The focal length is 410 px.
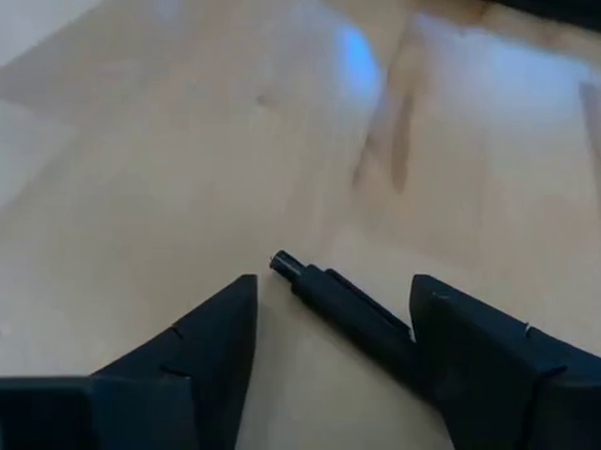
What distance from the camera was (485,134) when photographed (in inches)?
7.12

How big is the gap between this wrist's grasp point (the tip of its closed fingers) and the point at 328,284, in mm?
6

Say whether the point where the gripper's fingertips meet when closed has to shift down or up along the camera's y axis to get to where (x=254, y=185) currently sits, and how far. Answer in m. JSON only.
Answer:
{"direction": "up", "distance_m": 0.034}

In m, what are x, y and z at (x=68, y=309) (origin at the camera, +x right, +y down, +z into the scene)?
(-0.060, 0.022, 0.104)

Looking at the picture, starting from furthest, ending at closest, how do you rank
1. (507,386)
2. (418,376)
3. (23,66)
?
(23,66)
(418,376)
(507,386)

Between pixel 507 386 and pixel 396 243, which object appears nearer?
pixel 507 386

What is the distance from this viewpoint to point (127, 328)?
0.339 ft

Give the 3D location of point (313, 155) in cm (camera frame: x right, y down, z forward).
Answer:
(0.5, -2.6, 15.4)

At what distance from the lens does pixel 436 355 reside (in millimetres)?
89

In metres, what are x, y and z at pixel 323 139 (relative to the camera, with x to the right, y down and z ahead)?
(0.009, -0.034, 0.160)

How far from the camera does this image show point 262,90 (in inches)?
6.77

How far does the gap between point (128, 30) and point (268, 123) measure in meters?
0.083

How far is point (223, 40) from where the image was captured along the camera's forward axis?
18.9cm

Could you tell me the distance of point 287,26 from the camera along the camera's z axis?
206mm

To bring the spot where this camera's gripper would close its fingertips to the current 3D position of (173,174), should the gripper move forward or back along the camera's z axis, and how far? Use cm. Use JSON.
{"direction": "forward", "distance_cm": 2.7}

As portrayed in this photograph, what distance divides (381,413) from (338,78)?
143 millimetres

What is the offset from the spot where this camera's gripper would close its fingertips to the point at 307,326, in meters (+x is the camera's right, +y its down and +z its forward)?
(-0.007, 0.008, 0.003)

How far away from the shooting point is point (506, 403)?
0.062 m

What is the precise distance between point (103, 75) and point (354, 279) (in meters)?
0.127

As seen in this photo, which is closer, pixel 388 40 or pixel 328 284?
pixel 328 284

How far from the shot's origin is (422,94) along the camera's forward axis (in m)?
0.191

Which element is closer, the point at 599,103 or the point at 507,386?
the point at 507,386

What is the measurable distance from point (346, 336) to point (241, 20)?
16.7 cm

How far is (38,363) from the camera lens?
95 millimetres

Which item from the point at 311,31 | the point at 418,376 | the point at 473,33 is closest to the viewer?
the point at 418,376

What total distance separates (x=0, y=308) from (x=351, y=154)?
0.122 metres
